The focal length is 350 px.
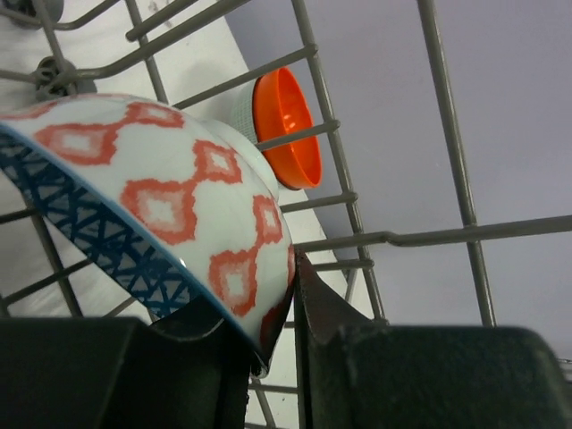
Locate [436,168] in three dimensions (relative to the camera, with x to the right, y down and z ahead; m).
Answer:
(0.193, -0.065, 0.464)

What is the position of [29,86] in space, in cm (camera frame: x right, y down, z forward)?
(-14.2, -7.1, 18.6)

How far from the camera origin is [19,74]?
0.18 m

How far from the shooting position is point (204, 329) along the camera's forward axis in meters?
0.08

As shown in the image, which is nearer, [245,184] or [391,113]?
[245,184]

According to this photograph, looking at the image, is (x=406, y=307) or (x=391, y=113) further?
(x=406, y=307)

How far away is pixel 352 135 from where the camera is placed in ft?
1.53

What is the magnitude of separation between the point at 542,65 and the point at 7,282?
481mm

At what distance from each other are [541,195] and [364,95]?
26.3 cm

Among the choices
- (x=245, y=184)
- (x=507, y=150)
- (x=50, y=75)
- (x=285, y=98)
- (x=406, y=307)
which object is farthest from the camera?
(x=406, y=307)

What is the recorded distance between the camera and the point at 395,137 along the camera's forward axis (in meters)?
0.45

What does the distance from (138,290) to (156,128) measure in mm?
100

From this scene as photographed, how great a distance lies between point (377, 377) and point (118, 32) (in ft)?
0.94

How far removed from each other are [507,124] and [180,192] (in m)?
0.44

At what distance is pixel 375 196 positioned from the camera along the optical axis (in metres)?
0.52

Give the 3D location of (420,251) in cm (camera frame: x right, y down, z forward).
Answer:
(20.8, 5.5, 56.2)

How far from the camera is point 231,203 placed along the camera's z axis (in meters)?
0.10

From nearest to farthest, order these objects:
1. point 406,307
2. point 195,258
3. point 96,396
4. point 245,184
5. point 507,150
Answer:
1. point 96,396
2. point 195,258
3. point 245,184
4. point 507,150
5. point 406,307

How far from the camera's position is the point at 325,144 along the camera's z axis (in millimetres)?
482

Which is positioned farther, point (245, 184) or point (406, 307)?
point (406, 307)

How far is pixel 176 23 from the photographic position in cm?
30.1

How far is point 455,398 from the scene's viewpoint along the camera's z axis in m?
0.03

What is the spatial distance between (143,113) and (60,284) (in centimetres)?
11.7
